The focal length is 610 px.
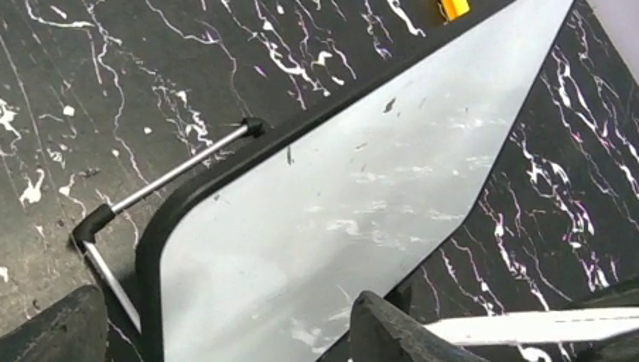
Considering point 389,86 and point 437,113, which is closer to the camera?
point 389,86

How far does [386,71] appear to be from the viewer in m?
0.217

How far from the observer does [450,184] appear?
0.358 meters

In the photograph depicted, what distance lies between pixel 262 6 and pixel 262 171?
0.992ft

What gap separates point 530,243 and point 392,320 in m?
0.467

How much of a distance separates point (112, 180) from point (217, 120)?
86 millimetres

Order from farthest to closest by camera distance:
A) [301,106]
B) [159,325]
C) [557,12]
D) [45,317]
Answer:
[301,106]
[557,12]
[159,325]
[45,317]

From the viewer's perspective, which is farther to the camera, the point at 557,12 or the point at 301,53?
the point at 301,53

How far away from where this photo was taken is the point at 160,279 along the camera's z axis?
0.556ft

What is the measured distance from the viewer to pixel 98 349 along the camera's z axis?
135 millimetres

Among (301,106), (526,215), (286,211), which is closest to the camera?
(286,211)

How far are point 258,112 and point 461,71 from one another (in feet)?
0.604

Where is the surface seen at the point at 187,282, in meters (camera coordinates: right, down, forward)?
(-0.041, 0.031, 0.183)

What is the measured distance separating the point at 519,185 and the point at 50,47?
1.337ft

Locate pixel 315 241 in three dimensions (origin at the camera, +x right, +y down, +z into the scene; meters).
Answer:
(-0.002, 0.024, 0.248)

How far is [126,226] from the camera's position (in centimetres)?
34.4

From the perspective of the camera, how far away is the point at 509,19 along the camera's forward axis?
0.283 meters

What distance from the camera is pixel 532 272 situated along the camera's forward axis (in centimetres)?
54.3

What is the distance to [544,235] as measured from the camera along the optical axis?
0.568 metres

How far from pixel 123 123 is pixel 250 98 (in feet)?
0.319

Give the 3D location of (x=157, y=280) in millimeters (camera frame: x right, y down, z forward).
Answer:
(-46, 28, 169)

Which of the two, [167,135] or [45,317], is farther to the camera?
[167,135]

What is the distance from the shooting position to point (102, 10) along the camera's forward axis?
378mm
